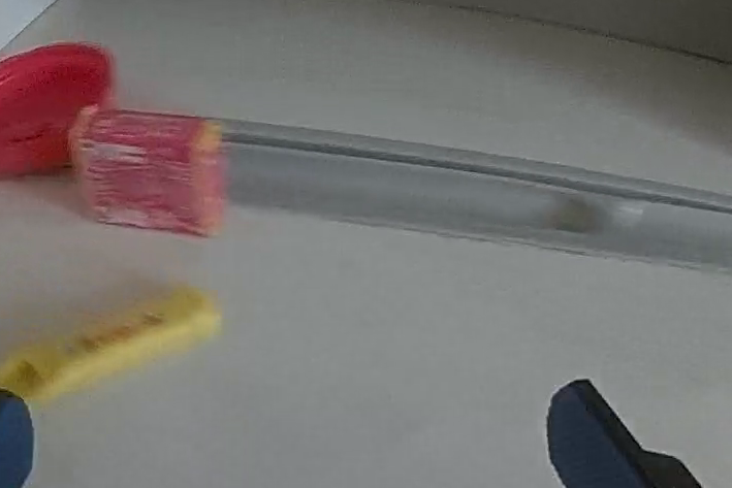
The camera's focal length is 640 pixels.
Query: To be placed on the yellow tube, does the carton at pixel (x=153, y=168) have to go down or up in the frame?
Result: Down
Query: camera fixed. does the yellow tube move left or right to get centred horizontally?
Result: Right
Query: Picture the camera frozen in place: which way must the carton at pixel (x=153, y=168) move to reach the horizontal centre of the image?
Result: Right
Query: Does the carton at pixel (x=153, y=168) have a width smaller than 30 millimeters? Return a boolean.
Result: False
